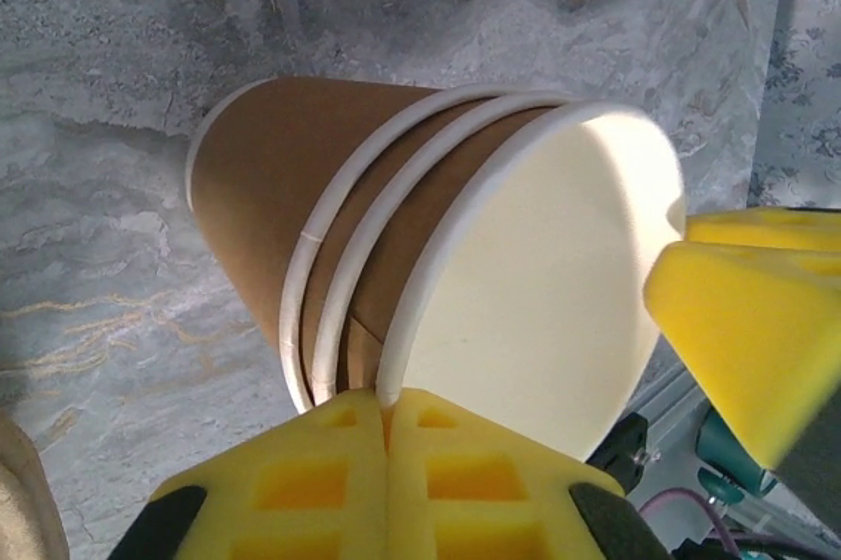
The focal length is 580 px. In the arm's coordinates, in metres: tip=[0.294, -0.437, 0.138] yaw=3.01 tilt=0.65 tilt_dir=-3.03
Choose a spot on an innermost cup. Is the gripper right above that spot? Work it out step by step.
Innermost cup: pixel (531, 331)
Where the gripper would land: (162, 229)
Error right in the image ≈ 0.053 m
Error up in the image ≈ -0.007 m
Image right, in the arm's axes = (cos(yaw), sin(yaw)) = (cos(3.01), sin(3.01)) = (-0.991, 0.131)
Image up, in the arm's axes = (-sin(yaw), cos(yaw)) = (-0.131, -0.991)
Move = error right × image right + error up × image up = 0.053 × (-0.991, 0.131) + (-0.007) × (-0.131, -0.991) = (-0.052, 0.014) m
New position = tip + move = (0.294, -0.437) + (-0.052, 0.014) = (0.242, -0.423) m
Distance to move = √((-0.052)² + 0.014²) = 0.054 m
Lined up (within 0.02 m)? 0.054 ≥ 0.02, so no
